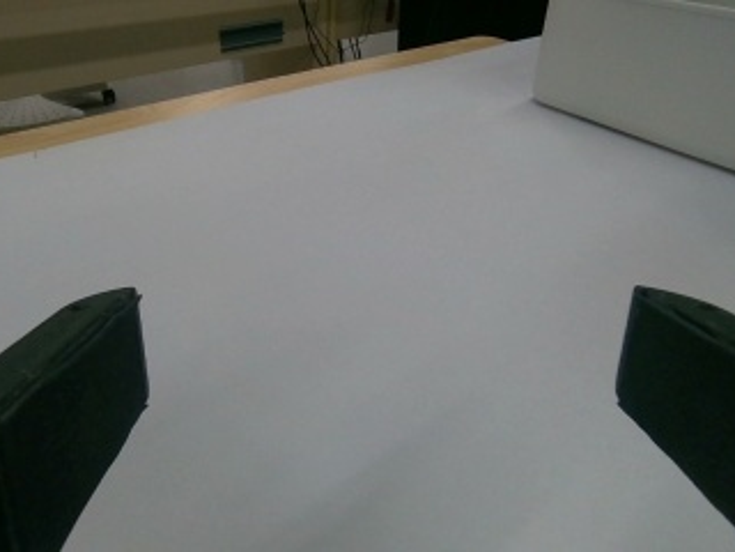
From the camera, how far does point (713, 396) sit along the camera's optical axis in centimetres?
7.8

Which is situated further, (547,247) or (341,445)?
(547,247)

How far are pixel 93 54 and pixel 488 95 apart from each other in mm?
1189

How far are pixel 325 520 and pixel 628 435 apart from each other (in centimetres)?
11.4

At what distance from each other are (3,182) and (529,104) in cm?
41.1

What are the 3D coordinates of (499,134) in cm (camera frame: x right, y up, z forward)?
(10.2, 11.0, 39.5)

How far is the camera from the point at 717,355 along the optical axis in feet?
0.250

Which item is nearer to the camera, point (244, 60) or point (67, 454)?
point (67, 454)

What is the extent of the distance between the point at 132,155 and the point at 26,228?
3.82 inches

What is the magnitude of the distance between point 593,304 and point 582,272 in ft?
0.083

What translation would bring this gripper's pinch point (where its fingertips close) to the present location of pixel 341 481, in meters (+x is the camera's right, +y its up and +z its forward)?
(-0.010, -0.061, 0.051)

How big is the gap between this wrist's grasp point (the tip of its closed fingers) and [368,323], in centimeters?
11.1

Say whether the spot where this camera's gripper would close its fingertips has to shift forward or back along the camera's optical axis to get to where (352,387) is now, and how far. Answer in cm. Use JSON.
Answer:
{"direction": "forward", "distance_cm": 8.2}

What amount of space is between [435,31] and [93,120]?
3.719 ft

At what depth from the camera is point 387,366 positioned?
0.205 metres

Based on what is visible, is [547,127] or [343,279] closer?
[343,279]

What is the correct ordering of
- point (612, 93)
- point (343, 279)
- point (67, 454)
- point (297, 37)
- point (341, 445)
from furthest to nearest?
point (297, 37), point (612, 93), point (343, 279), point (341, 445), point (67, 454)

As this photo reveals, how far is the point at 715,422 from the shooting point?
0.254 ft

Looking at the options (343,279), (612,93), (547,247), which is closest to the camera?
(343,279)

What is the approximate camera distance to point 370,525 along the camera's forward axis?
15.4cm

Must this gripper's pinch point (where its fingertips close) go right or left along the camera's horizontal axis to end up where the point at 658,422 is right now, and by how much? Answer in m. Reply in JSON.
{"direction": "right", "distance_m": 0.048}

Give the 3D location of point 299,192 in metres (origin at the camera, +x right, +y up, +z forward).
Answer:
(-0.043, 0.052, 0.309)

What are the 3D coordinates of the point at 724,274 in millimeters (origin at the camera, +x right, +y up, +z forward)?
(183, 1, 269)

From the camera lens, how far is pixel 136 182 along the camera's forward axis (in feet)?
1.006

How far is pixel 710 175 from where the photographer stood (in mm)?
356

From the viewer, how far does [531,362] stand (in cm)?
21.3

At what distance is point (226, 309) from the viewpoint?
0.737 ft
